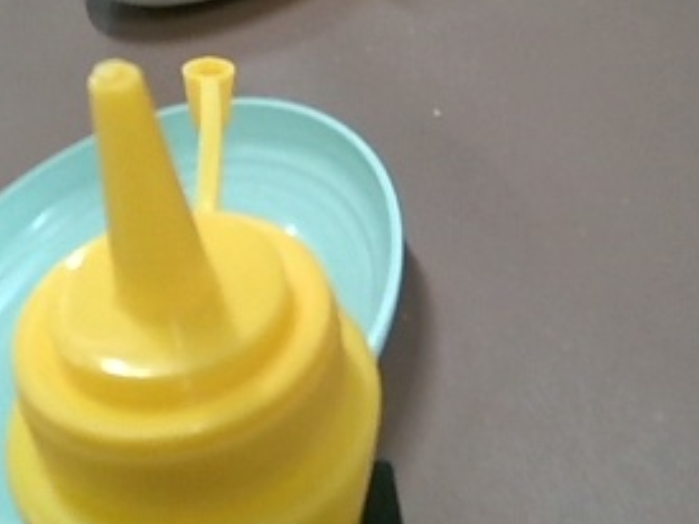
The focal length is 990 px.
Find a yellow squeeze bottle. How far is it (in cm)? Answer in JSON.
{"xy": [194, 420], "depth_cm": 9.7}
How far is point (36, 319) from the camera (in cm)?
11.0
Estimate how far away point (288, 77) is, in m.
0.43
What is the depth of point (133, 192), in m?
0.10
